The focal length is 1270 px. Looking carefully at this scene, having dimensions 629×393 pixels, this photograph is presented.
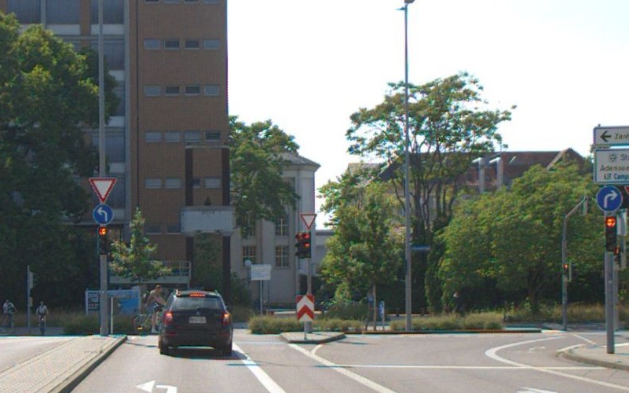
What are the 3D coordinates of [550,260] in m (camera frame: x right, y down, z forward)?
(12.12, 3.18, 66.95)

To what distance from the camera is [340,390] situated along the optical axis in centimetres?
1982

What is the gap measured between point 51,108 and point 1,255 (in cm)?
924

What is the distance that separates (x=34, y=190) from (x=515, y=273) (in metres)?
29.7

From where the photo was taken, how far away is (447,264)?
71708 millimetres

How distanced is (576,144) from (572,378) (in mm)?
8977

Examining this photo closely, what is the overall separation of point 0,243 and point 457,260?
26659mm

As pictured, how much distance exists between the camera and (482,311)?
7688cm

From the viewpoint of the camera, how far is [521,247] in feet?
225

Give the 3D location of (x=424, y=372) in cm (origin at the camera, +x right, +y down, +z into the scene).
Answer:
(211, 324, 2464)

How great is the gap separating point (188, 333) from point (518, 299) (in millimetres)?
53845

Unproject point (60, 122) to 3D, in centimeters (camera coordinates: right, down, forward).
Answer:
(-1571, -440, 7787)

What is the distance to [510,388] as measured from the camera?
20534mm

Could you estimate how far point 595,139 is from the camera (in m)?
31.3

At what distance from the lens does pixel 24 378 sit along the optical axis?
19.1m

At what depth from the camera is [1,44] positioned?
7541cm

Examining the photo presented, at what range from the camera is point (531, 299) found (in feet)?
238
